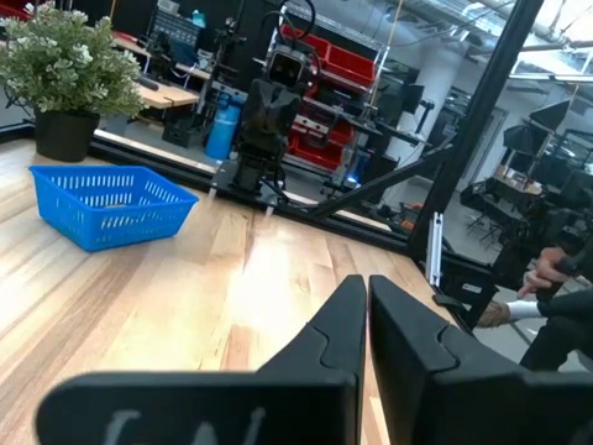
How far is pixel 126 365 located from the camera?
32.1cm

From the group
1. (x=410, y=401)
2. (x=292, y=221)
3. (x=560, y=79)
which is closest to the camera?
(x=410, y=401)

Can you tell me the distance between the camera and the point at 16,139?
68.1 cm

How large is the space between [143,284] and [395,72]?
4.676 meters

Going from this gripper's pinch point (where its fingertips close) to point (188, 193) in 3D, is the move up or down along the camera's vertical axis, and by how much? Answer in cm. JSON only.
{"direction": "up", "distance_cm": 5.8}

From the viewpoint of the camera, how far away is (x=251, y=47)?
4522 millimetres

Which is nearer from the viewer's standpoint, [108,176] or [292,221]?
[108,176]

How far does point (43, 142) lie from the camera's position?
64.4 cm

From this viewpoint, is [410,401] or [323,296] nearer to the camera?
[410,401]

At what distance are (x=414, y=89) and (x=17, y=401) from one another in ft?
14.336

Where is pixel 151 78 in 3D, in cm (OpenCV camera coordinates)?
(-83.0, -83.0, 238.7)

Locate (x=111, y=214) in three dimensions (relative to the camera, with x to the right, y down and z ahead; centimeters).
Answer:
(-19.4, -0.8, 44.1)

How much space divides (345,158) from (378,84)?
3.115 feet

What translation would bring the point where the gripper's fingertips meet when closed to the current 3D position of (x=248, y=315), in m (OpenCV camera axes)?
(-0.070, 0.081, 0.328)

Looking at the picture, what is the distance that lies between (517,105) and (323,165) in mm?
2259

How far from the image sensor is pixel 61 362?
0.304 metres

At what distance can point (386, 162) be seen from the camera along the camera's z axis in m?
4.339

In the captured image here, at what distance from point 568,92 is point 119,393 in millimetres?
5226

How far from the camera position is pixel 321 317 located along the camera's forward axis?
7.8cm

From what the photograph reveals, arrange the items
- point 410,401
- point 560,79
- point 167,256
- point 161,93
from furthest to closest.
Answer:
point 560,79
point 161,93
point 167,256
point 410,401

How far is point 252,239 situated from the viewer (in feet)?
2.051

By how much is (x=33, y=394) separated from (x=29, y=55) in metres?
0.477

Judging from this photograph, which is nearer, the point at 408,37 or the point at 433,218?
the point at 433,218

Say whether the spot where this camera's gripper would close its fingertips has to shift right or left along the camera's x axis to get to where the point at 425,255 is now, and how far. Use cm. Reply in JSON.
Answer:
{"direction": "right", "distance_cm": 24.8}

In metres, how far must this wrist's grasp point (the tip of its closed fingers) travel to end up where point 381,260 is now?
0.657

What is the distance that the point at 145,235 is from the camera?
50.3cm

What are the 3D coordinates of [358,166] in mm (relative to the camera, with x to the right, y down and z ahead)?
(719, -640, 4529)
